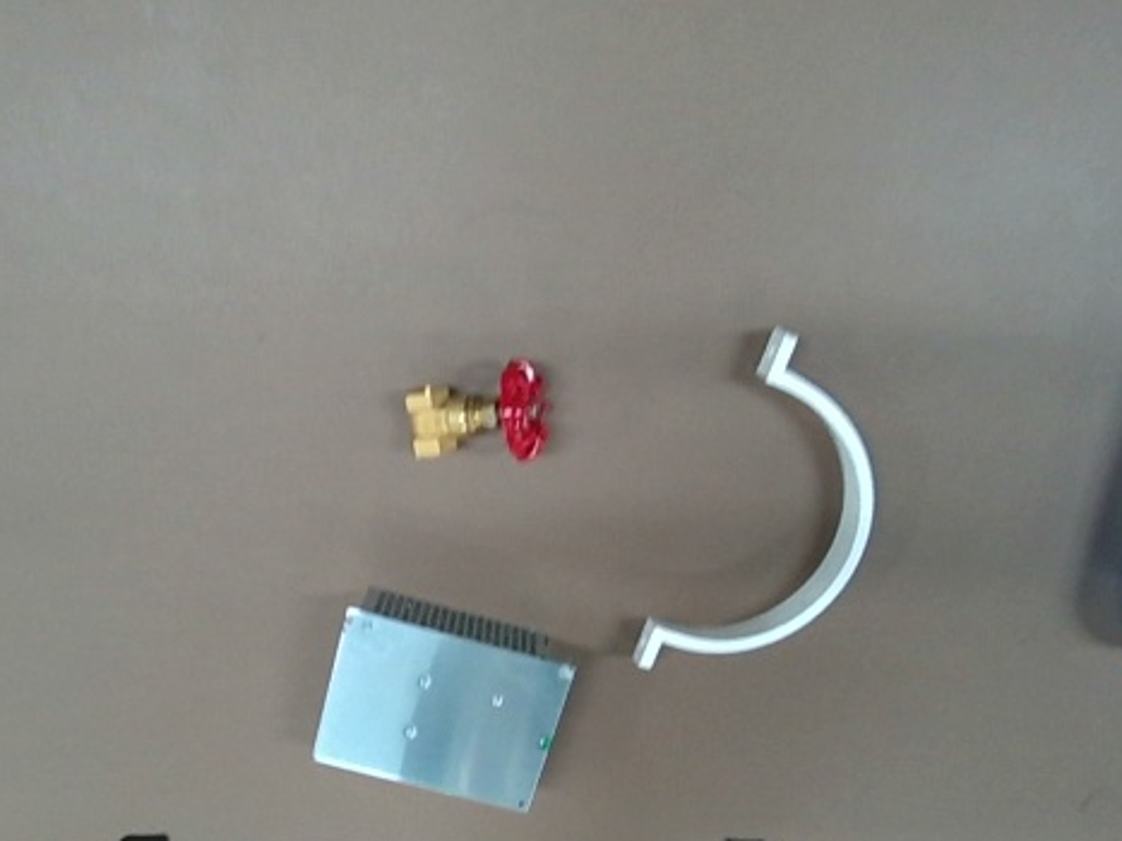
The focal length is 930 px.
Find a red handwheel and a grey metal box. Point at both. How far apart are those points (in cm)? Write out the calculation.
Red handwheel: at (522, 395), depth ≈ 46.8 cm
Grey metal box: at (445, 698), depth ≈ 52.2 cm
Difference in the image plane ≈ 16.6 cm
Depth difference = 52.2 − 46.8 = 5.4 cm
Total distance = √(difference in the image plane² + depth difference²) = √(16.6² + 5.4²) = 17.5 cm
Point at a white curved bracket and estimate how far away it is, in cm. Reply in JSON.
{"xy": [820, 589], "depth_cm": 51.7}
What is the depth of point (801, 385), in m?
0.479
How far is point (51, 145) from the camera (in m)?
0.473
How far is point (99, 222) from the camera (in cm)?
48.5
